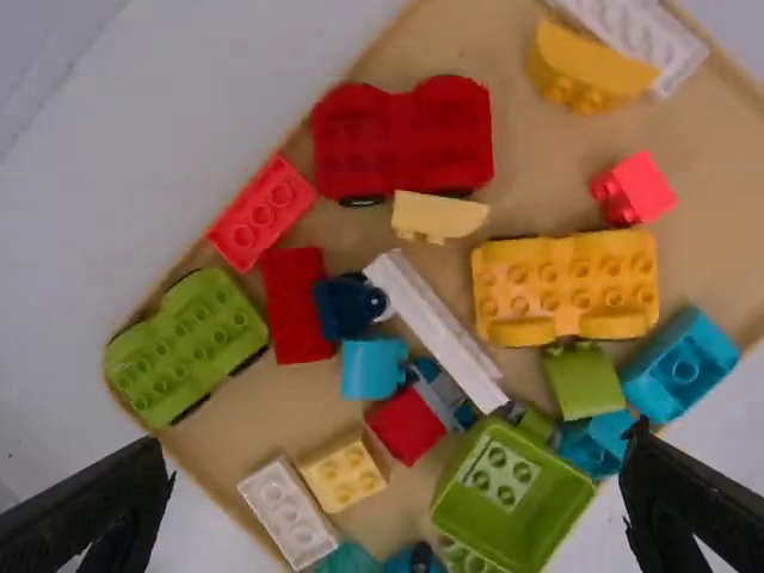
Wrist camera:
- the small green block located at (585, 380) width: 3 centimetres
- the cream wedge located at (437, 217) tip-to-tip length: 5 centimetres
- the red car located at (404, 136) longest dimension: 9 centimetres
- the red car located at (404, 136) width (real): 5 centimetres
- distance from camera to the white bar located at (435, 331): 24 centimetres
